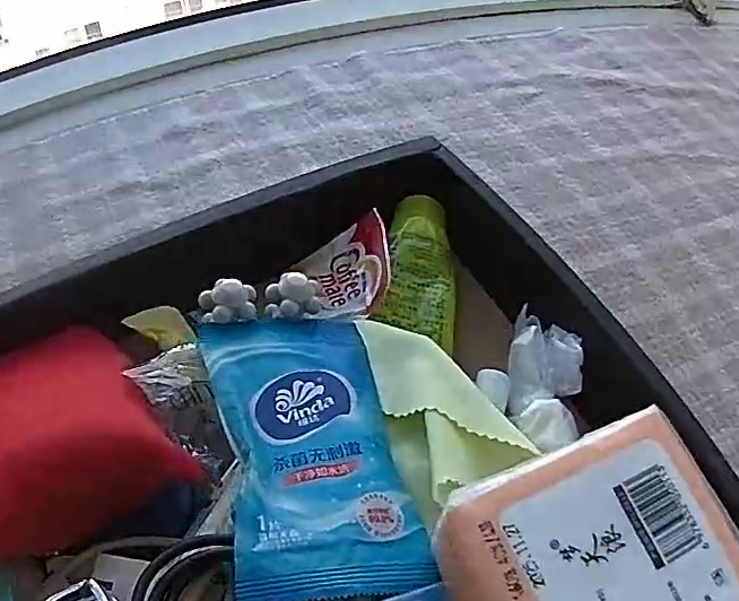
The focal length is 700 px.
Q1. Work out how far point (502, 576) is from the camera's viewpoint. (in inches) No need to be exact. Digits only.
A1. 7

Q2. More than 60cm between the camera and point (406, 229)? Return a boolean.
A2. False

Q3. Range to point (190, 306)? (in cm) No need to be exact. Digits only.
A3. 32

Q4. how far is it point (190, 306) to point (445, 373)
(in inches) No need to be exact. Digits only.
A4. 5

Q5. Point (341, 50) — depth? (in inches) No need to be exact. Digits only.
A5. 20

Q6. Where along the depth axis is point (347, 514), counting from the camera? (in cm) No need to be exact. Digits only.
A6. 21

